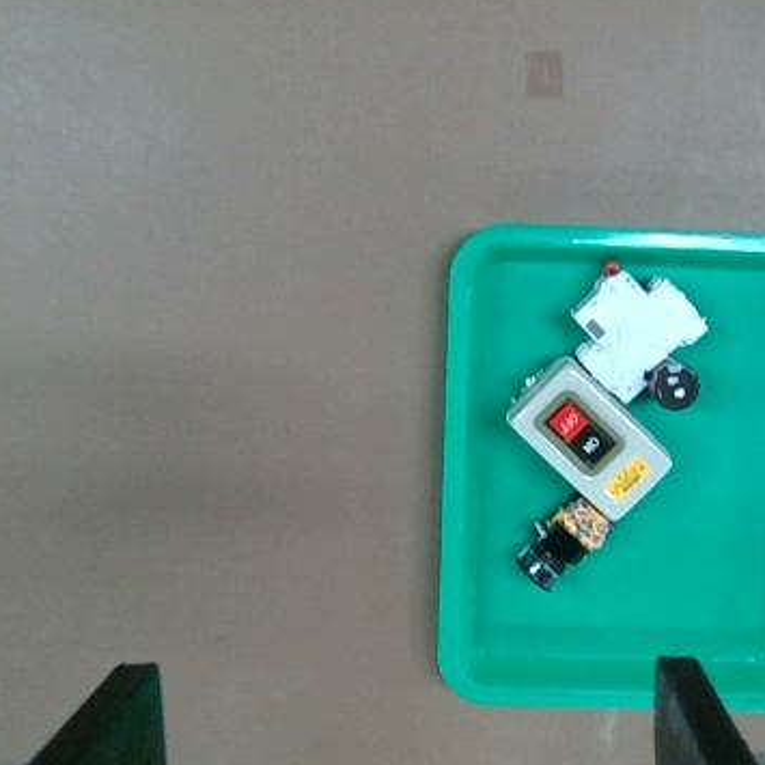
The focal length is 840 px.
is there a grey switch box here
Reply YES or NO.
YES
